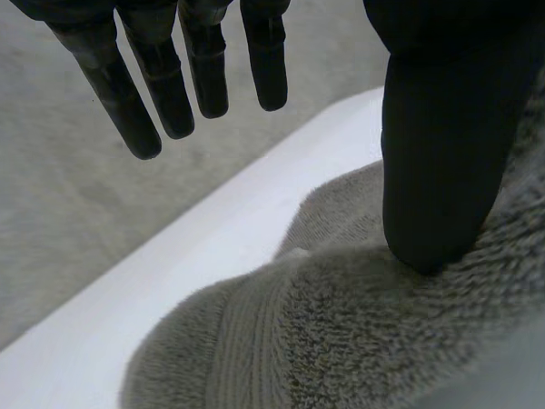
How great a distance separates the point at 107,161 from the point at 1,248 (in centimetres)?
18.1

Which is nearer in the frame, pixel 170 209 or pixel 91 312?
pixel 91 312

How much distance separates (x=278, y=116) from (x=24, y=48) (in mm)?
471

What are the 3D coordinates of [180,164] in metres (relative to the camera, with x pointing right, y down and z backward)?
(-0.162, -0.071, -0.626)

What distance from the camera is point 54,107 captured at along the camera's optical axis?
1.636 ft

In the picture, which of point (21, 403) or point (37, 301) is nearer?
point (21, 403)

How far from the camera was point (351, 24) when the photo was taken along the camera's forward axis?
99.7 centimetres

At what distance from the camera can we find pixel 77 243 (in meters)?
0.509

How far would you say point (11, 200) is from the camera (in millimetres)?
460

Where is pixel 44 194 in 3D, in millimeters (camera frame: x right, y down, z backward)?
(-314, -13, -485)

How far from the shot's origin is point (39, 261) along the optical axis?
476 mm

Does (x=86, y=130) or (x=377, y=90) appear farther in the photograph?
(x=377, y=90)

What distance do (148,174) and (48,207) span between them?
0.508 ft

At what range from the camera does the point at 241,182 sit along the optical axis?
0.653 m

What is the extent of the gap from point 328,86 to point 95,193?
2.062 feet

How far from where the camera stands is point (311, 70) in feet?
2.870

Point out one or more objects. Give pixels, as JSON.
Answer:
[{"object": "towel", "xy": [341, 347]}]

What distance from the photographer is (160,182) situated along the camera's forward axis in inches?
23.60
